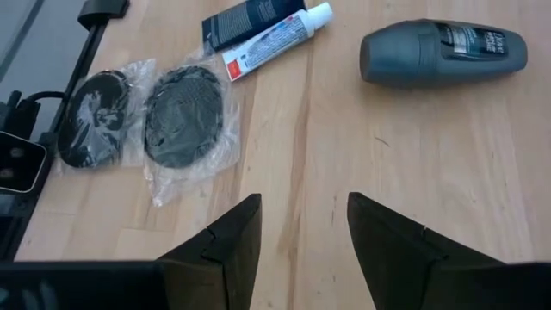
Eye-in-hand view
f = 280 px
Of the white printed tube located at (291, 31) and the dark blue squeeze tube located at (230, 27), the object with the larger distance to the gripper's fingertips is the dark blue squeeze tube.
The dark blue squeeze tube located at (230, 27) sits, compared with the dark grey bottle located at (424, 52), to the left in the photo.
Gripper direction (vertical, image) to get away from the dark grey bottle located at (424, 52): down.
